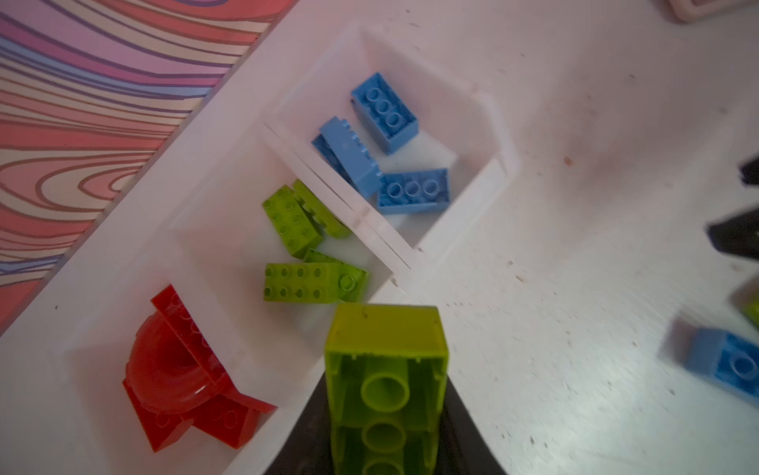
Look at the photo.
> Is the 0.07 meters finger gap too small to fit the lime green plastic brick at (296, 230)?
no
> On the screen, which way vertically is the lime green plastic brick at (296, 230) from the blue brick at (386, 116)? Up or down?
down
